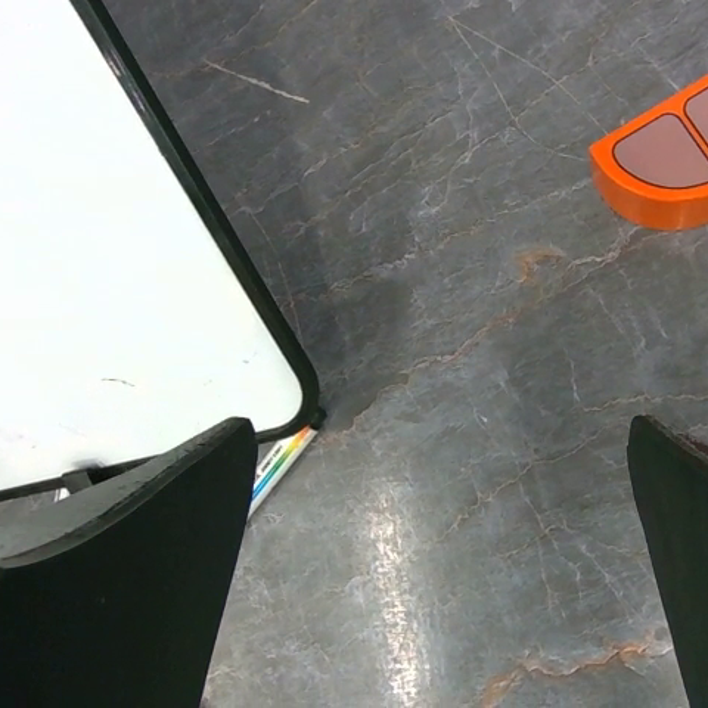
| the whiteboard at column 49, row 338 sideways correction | Left 14.0 centimeters |
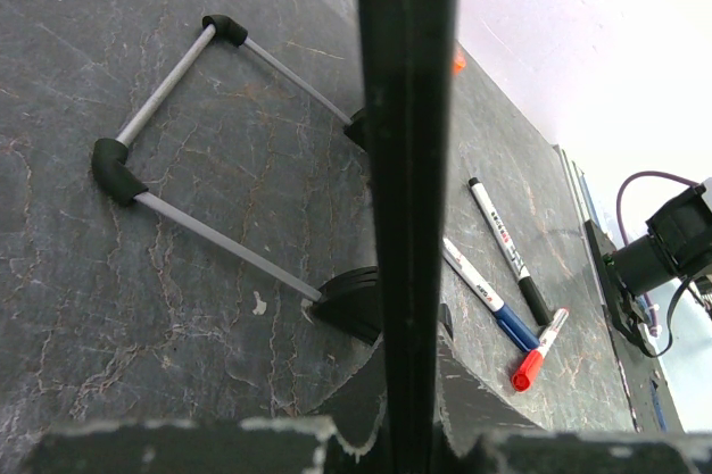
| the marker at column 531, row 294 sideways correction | Right 9.2 centimeters |
